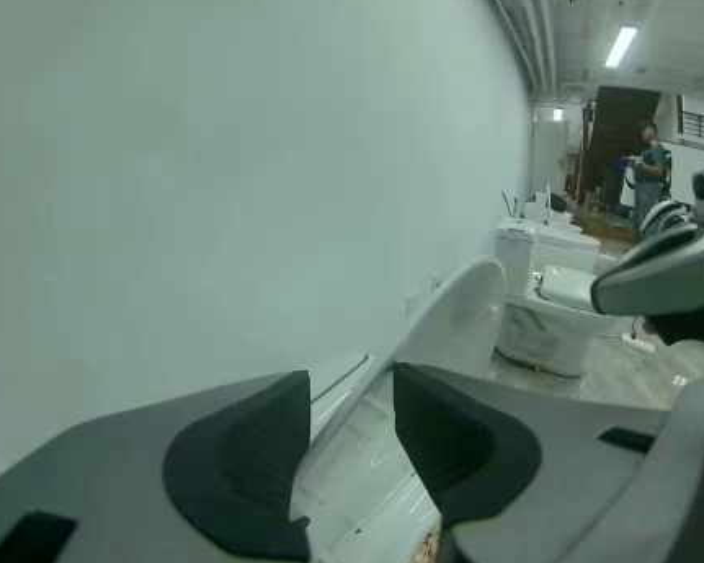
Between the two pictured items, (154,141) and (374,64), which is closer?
(154,141)

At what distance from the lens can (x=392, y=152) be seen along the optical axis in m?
0.666

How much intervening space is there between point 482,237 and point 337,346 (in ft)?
4.635

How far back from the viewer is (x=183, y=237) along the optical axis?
13.47 inches

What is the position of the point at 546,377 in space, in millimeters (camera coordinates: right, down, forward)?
(880, 461, 943)

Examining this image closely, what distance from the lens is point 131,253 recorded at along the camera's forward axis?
290 mm

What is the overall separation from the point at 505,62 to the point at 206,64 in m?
2.618

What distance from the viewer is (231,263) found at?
416mm

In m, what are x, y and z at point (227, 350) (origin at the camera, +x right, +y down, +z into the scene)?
(-0.242, 0.139, 0.452)

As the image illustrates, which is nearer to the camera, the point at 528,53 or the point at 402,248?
the point at 402,248

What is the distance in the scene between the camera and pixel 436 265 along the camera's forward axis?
109.4cm

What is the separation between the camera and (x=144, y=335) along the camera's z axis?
1.083 feet

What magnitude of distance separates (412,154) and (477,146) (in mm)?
785

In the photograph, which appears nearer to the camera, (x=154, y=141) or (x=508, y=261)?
(x=154, y=141)

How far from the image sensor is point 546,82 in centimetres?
241.1

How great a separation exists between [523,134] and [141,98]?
12.445 ft

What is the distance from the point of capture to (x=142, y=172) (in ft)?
0.883
